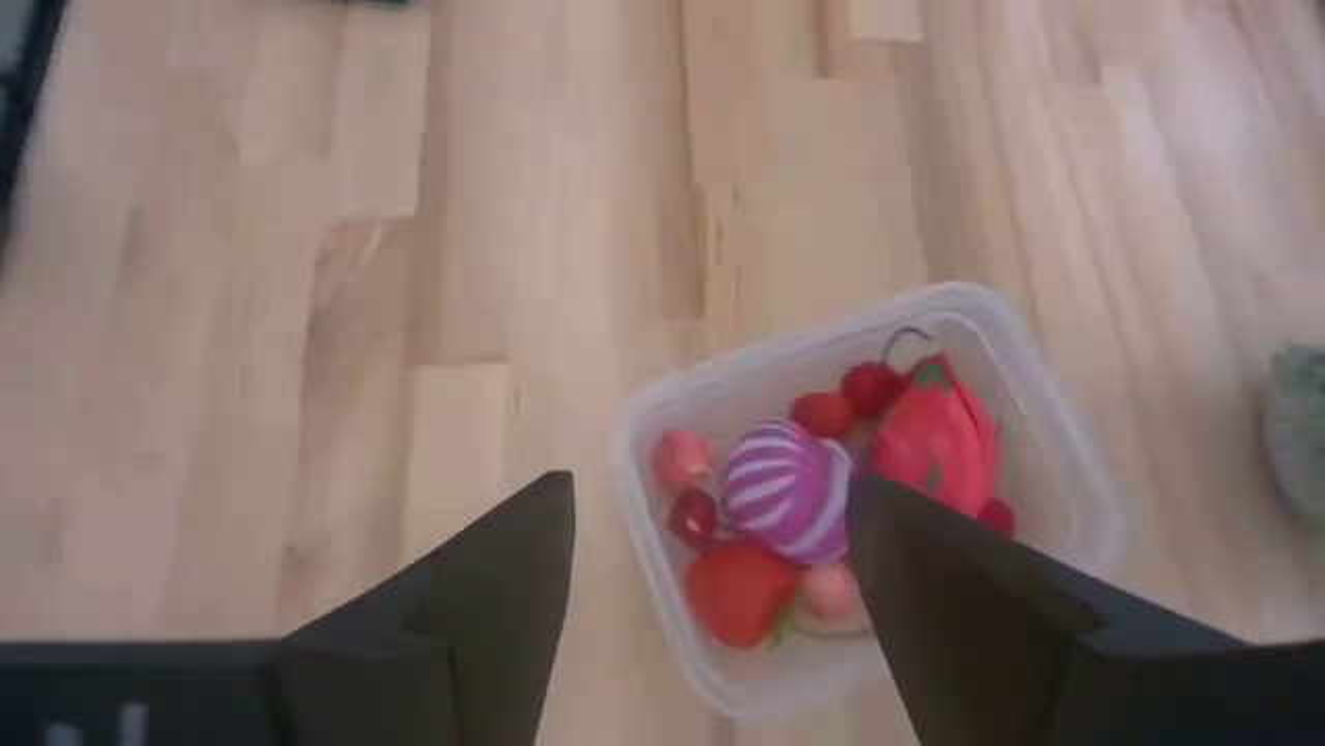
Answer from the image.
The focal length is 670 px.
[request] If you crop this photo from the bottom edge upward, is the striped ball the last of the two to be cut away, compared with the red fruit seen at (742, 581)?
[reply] Yes
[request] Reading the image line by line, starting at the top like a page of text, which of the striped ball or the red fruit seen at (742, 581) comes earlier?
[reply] The striped ball
